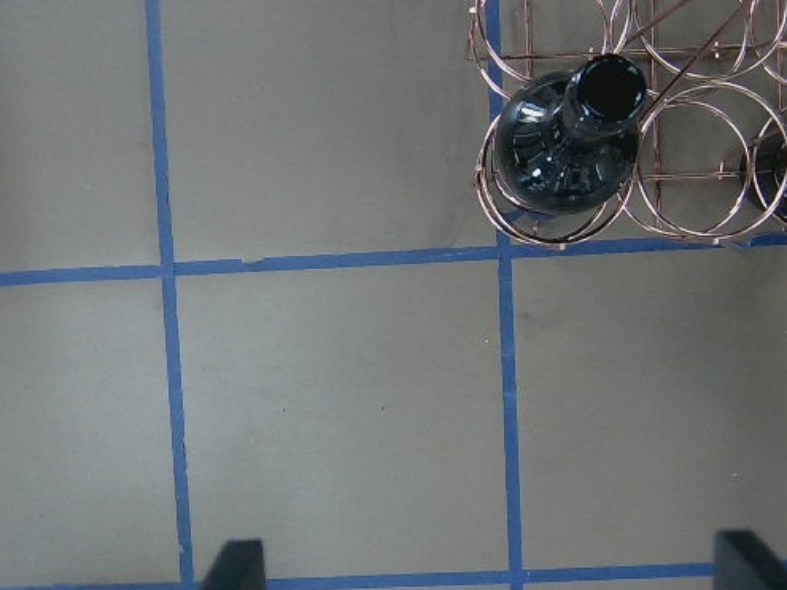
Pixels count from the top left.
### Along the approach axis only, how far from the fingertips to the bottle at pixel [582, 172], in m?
around 0.194 meters

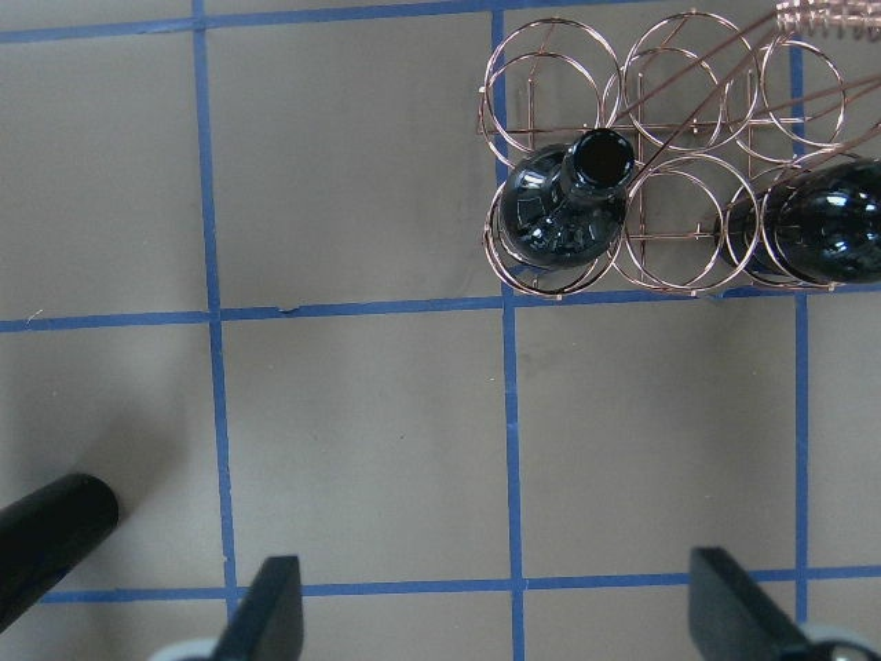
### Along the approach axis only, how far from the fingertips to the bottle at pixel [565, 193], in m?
around 0.148 meters

